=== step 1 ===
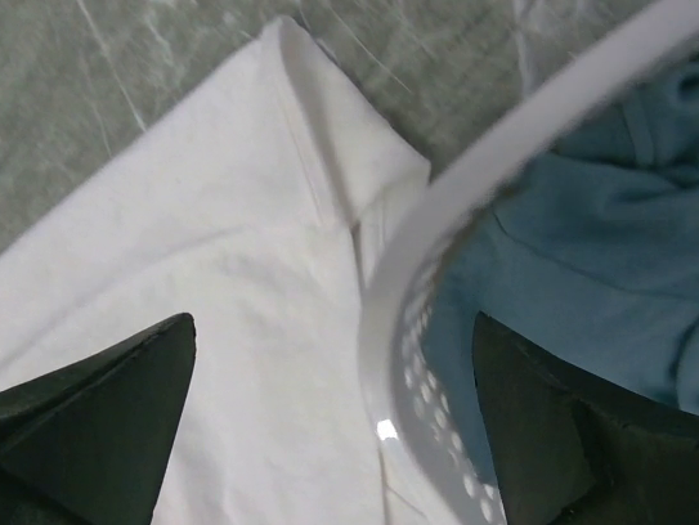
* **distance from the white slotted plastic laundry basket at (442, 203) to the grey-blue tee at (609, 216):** 6.1 centimeters
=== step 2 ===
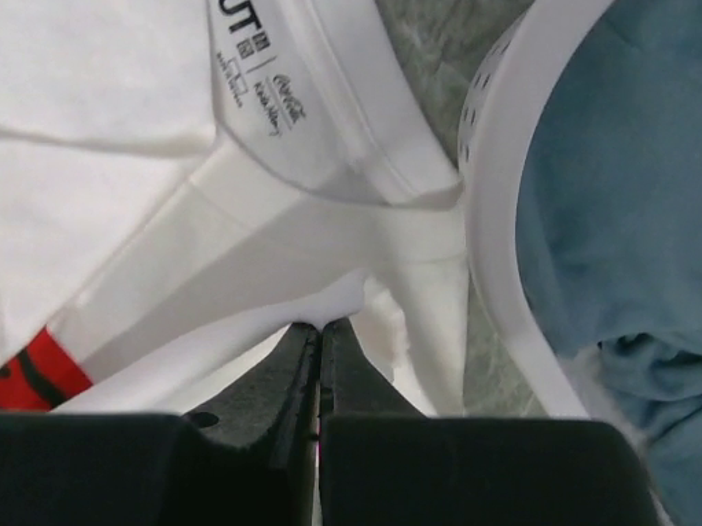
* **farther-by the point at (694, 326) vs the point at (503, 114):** 8.4 centimeters
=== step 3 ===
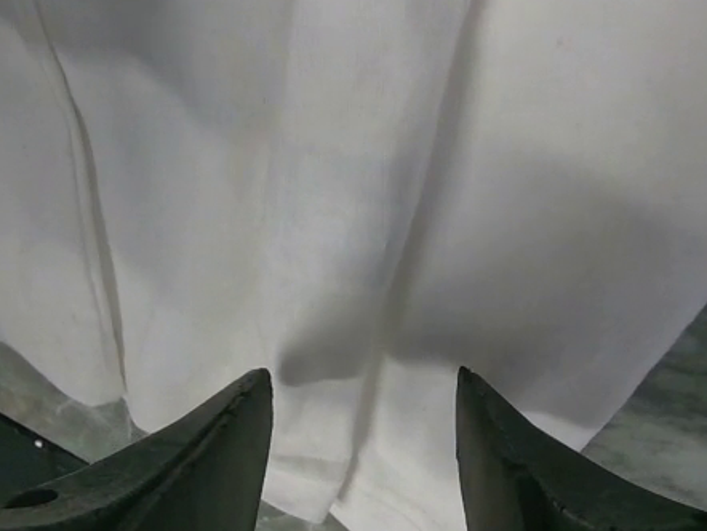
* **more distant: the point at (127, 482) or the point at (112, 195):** The point at (112, 195)
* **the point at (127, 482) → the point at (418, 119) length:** 7.9 centimeters
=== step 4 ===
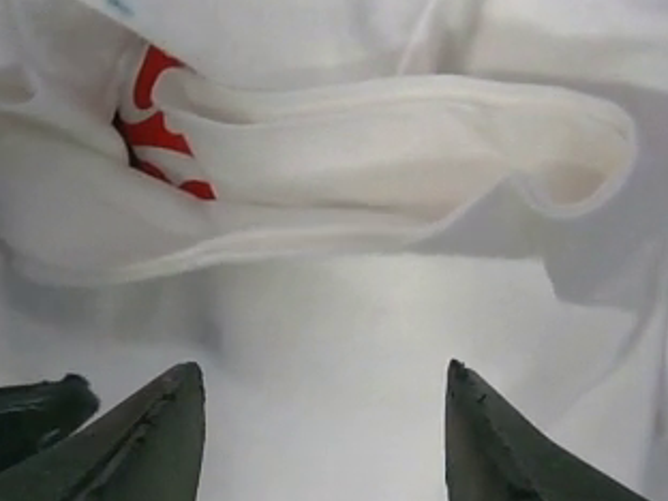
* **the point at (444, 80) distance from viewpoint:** 18.4 centimeters
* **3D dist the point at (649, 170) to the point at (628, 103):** 1.5 centimeters
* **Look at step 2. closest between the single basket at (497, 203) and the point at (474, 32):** The single basket at (497, 203)
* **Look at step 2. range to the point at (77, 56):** 17.3 centimeters
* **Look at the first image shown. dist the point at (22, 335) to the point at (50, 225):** 6.7 centimeters
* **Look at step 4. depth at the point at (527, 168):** 18.3 centimeters
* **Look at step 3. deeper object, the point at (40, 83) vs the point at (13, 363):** The point at (13, 363)
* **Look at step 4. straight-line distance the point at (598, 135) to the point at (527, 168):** 1.7 centimeters
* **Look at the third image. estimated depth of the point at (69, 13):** 15.2 centimeters
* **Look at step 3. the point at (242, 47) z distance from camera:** 13.7 centimeters
